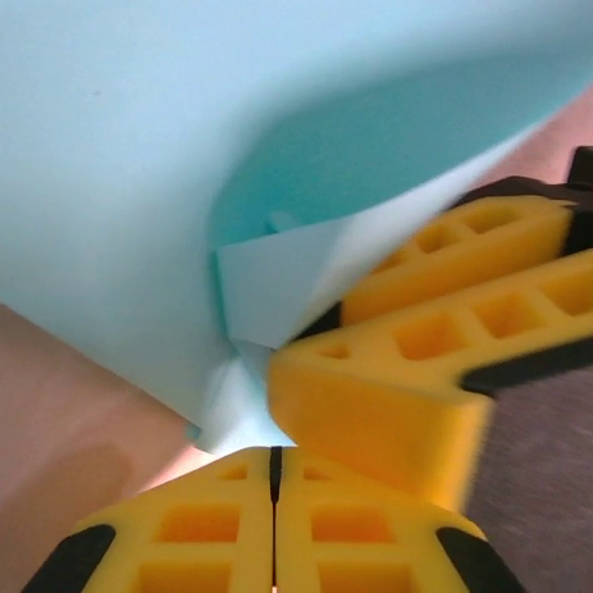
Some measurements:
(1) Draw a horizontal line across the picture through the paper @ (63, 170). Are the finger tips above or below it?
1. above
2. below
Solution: 2
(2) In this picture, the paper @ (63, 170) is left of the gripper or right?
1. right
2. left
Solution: 2
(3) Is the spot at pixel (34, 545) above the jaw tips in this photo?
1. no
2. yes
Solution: 1
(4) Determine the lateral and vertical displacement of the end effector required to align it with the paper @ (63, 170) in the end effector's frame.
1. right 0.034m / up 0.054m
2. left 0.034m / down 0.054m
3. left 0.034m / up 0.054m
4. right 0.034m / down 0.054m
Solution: 3
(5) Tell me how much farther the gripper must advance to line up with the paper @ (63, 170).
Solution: 0.009m
